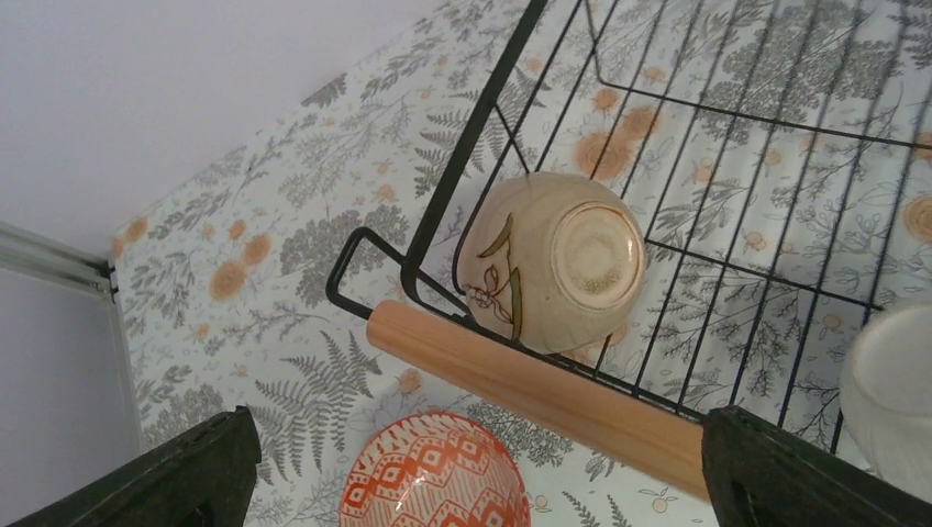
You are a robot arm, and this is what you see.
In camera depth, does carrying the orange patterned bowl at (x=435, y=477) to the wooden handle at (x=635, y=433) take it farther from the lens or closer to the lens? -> Closer
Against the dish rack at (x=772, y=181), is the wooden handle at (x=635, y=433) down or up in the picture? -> Down
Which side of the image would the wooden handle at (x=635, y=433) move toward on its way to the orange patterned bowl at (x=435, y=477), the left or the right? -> Left
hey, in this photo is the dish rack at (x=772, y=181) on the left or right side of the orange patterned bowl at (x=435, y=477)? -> Right
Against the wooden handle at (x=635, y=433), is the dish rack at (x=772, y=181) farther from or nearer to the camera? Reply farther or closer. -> Farther
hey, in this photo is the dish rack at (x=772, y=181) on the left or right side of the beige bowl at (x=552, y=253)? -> Right
